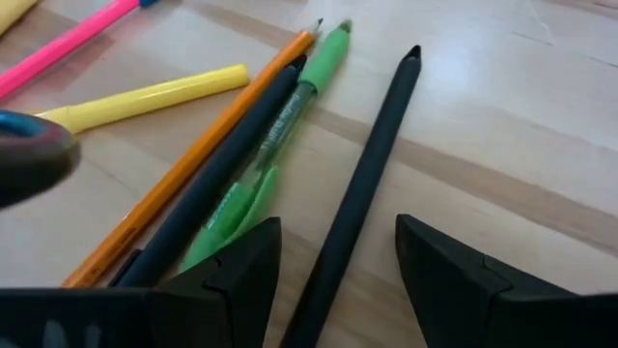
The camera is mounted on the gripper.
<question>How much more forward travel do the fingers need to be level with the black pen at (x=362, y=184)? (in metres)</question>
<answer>About 0.008 metres.</answer>
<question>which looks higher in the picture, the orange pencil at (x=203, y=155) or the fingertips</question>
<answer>The orange pencil at (x=203, y=155) is higher in the picture.</answer>
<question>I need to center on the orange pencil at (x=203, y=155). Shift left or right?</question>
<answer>For the orange pencil at (x=203, y=155), it's left.</answer>
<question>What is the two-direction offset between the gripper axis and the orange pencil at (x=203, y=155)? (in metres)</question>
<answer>Shift 0.053 metres to the left and 0.022 metres up.</answer>
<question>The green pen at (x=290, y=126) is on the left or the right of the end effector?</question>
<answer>The answer is left.</answer>
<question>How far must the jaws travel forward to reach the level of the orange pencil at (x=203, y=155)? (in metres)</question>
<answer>0.022 metres more.</answer>
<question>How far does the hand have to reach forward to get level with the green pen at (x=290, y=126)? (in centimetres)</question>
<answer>2.8 centimetres along the approach axis.</answer>
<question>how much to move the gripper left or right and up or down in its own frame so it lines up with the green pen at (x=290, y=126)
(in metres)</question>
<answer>Aligning the claw with the green pen at (x=290, y=126) in the gripper's own frame takes 0.019 metres to the left and 0.032 metres up.</answer>
